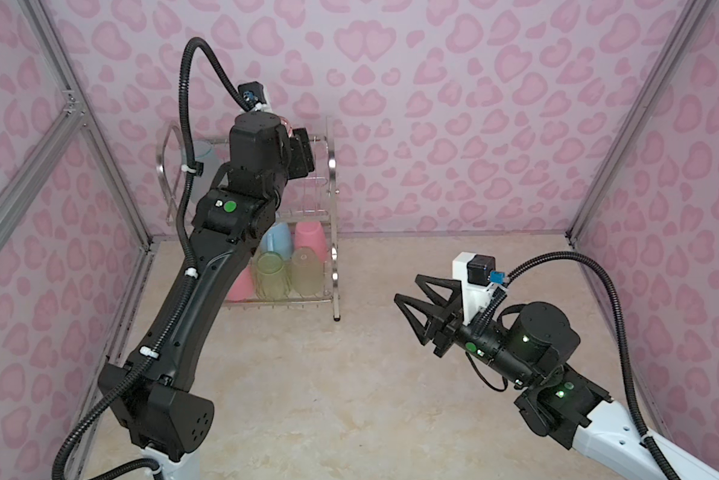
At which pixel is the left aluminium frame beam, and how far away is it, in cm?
(72, 116), 90.7 cm
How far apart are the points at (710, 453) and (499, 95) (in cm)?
80.6
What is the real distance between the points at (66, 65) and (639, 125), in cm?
119.5
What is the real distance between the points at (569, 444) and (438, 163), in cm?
73.1
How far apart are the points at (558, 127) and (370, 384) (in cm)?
71.7
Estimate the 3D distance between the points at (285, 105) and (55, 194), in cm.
50.2
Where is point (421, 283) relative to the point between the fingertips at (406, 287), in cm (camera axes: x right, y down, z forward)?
2.4, -0.6, 1.2
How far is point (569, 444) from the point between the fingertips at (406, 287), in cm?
28.6
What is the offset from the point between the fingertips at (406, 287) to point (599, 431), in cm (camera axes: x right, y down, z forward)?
19.1, 15.6, -16.6
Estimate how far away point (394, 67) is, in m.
0.93
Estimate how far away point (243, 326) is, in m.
1.05
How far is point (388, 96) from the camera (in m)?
0.97
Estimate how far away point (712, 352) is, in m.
0.84
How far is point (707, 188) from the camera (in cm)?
84.1
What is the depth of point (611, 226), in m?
1.12
